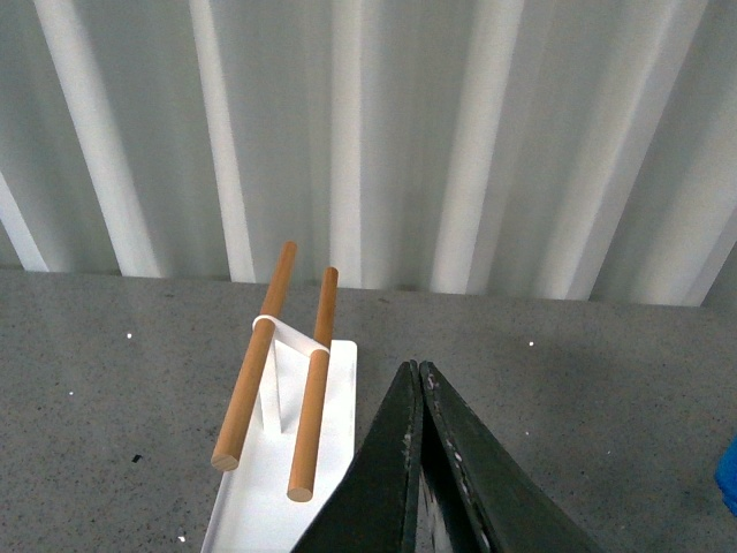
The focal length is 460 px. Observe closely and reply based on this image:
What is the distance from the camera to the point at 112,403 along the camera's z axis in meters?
0.446

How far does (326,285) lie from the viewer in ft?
1.399

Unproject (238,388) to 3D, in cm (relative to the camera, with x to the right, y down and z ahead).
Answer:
(-7.8, 6.4, 27.7)

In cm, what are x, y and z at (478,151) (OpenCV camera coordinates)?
(12.7, -15.0, 52.4)

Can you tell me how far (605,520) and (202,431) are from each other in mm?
353

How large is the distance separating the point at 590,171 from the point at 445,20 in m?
0.245

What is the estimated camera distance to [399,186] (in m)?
0.568

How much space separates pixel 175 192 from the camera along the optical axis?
60.3cm

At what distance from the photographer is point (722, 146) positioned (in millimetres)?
517

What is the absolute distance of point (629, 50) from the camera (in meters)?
0.471

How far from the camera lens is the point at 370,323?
57.9cm

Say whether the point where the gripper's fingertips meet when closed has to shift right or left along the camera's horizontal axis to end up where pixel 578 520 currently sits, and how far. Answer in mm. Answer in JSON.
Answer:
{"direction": "right", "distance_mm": 161}

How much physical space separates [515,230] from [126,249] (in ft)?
1.706

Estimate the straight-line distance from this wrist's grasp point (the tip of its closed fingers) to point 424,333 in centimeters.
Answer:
47.0

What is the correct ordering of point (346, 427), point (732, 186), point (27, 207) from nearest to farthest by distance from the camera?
1. point (346, 427)
2. point (732, 186)
3. point (27, 207)

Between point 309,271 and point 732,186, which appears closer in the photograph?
point 732,186

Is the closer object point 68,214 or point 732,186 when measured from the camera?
point 732,186

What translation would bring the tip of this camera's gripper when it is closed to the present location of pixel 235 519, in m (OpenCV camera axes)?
(-0.111, 0.160, 0.250)

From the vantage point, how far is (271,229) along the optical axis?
60.4cm

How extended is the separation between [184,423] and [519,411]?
32.7 cm

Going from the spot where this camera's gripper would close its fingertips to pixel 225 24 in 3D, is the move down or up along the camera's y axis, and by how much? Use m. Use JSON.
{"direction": "up", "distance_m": 0.273}

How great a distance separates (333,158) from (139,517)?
0.407 m

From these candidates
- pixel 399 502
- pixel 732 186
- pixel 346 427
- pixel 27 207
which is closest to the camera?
pixel 399 502

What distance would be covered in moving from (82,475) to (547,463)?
0.402 metres

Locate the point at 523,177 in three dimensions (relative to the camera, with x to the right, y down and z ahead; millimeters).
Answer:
(191, -129, 563)

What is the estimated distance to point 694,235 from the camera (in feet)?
1.877
